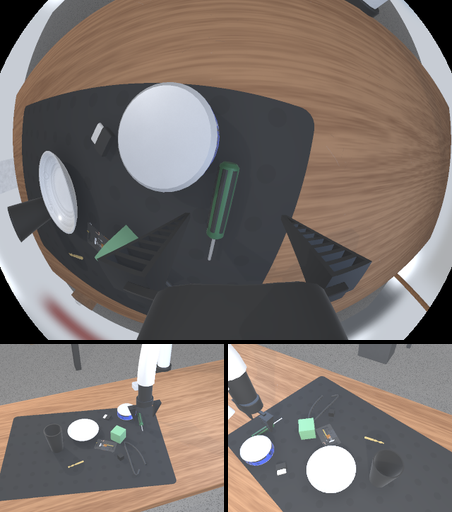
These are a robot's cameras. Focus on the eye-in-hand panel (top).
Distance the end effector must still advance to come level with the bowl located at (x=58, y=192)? 0.7 centimeters in the pointing direction.
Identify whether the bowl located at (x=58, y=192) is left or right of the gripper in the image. Looks like left.
